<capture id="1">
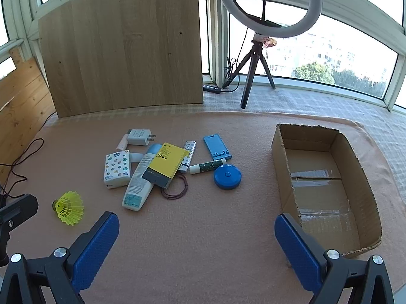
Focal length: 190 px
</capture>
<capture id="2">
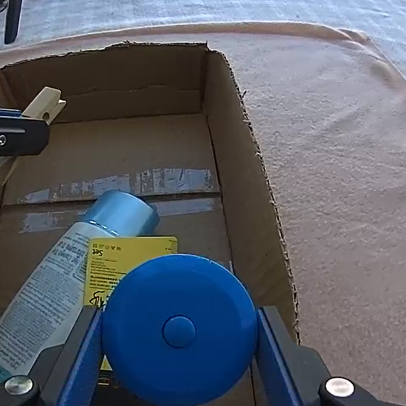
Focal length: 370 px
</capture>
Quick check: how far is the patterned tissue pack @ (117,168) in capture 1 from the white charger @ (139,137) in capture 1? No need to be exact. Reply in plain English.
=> The patterned tissue pack @ (117,168) in capture 1 and the white charger @ (139,137) in capture 1 sit about 0.10 meters from each other.
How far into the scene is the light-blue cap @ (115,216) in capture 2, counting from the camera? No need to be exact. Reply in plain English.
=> In camera coordinates, the light-blue cap @ (115,216) in capture 2 has a depth of 0.21 meters.
